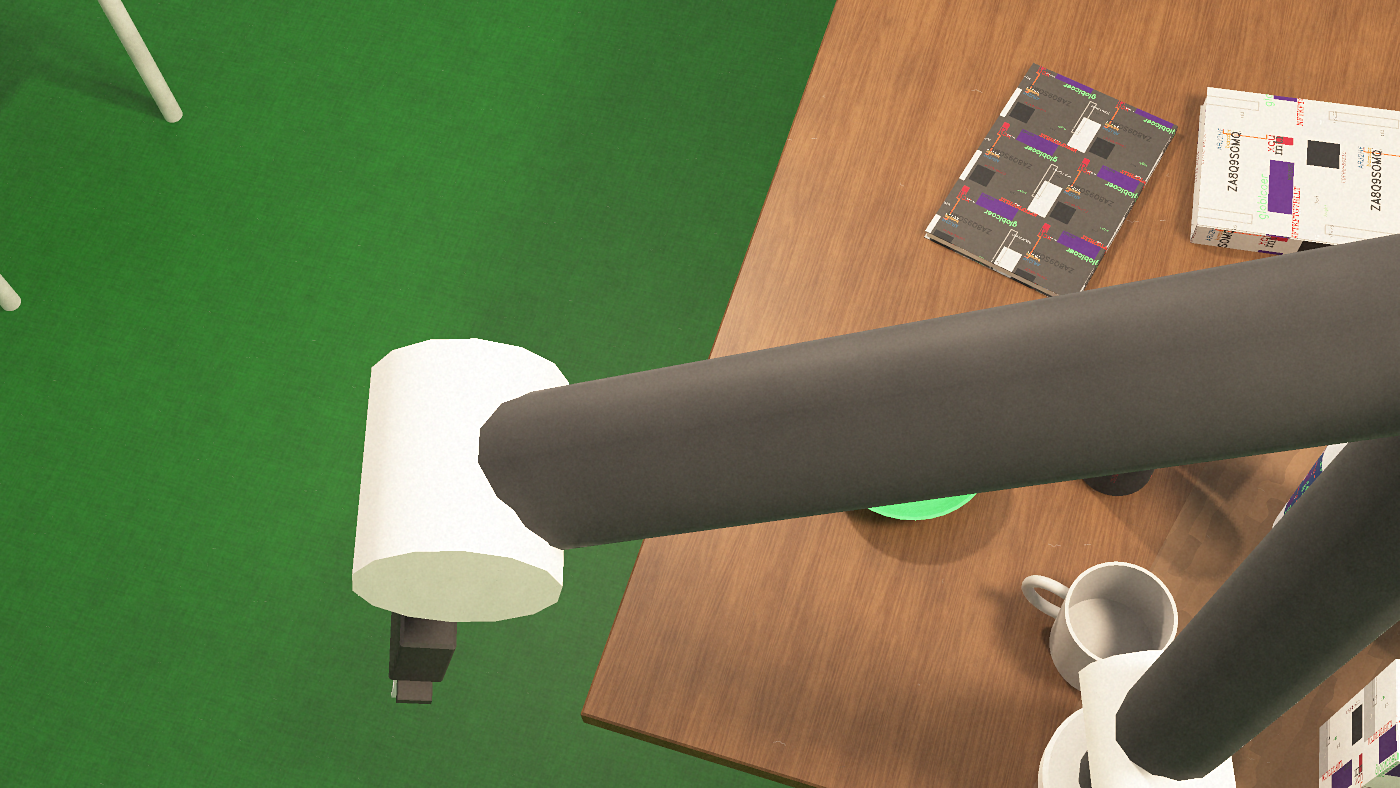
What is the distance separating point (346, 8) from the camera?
2.59m

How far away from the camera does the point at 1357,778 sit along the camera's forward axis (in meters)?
1.22

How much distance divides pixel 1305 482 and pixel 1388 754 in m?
0.25

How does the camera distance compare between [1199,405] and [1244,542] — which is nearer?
[1199,405]

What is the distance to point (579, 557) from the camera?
2152mm

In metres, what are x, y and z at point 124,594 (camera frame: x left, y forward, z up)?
(0.764, 2.159, -0.266)

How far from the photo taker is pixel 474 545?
0.74m

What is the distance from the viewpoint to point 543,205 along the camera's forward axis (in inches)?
94.65

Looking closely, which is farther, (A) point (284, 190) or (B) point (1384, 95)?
(A) point (284, 190)

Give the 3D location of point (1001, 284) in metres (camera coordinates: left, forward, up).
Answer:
(-0.285, 1.535, 0.103)

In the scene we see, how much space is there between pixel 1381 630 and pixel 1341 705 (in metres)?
0.55

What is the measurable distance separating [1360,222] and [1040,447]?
98.8cm

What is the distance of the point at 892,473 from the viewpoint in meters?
0.69

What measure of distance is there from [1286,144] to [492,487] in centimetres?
106.9

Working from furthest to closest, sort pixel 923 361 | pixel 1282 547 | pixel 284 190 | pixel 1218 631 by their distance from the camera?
pixel 284 190, pixel 1218 631, pixel 1282 547, pixel 923 361

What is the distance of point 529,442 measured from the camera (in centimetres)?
75.1

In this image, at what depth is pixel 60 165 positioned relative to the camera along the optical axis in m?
2.48
